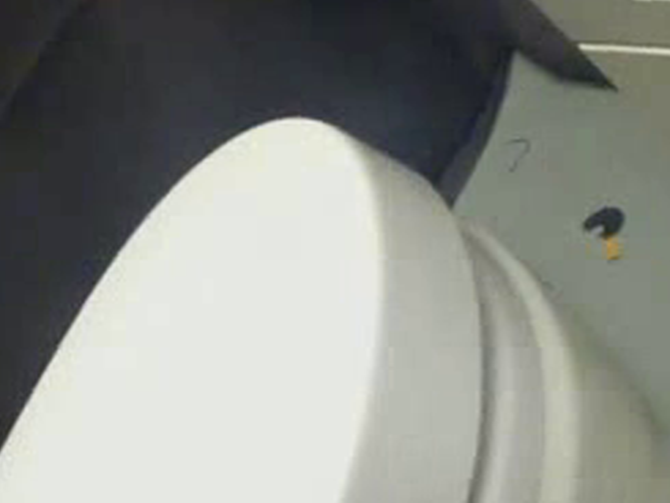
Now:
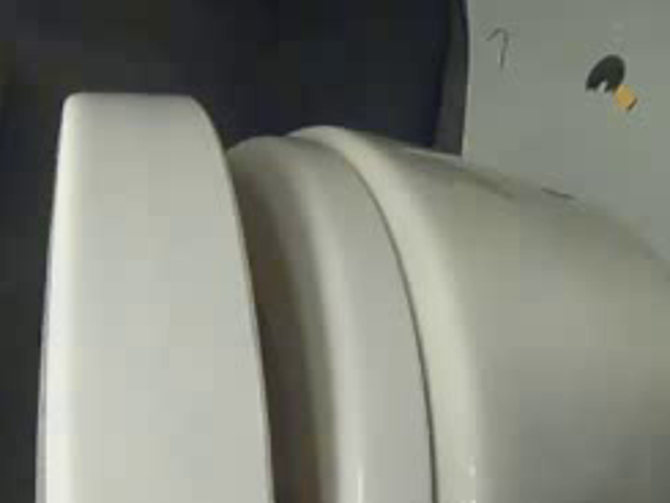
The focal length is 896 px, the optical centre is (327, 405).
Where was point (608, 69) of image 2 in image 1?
[608, 218]
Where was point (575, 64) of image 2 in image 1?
[580, 200]
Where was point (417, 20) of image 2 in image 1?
[452, 90]
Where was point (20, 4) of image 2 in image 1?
out of view
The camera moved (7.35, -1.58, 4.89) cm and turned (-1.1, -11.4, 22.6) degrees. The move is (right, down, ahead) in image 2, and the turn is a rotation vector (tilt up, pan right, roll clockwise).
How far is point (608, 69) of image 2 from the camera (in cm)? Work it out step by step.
Match in image 1: (608, 218)
Lens distortion: too large to triangulate
Estimated depth ≈ 68.6 cm
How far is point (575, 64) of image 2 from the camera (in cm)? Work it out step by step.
Match in image 1: (580, 200)
Lens distortion: too large to triangulate
Estimated depth ≈ 73.0 cm
